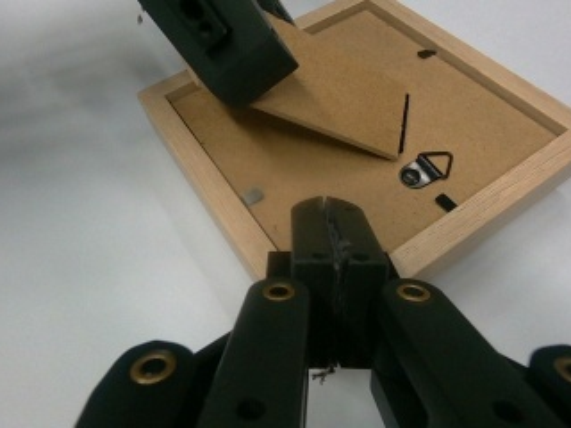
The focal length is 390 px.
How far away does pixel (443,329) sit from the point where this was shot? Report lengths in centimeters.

About 6.2 cm

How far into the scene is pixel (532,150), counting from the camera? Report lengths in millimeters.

About 126 mm

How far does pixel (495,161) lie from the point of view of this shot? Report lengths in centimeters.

About 12.5 cm

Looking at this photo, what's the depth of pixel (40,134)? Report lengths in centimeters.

About 18.7 cm

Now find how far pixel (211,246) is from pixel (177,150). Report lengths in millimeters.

About 38 mm

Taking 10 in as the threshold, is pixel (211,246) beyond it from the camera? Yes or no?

No

